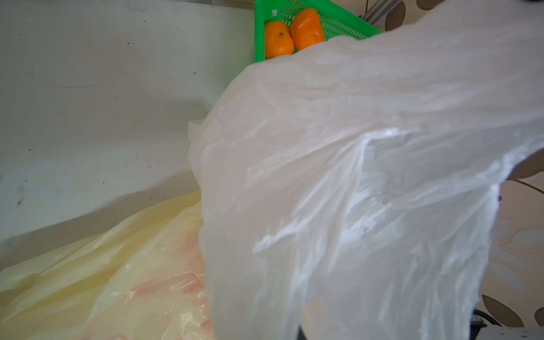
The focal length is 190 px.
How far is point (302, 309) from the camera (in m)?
0.087
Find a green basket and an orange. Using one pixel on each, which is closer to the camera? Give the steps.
Green basket: at (340, 23), depth ≈ 40.3 cm
Orange: at (306, 27), depth ≈ 35.2 cm
Compare the depths: 35.2 < 40.3
Closer: orange
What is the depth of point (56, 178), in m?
0.231
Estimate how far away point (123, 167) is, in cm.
26.2
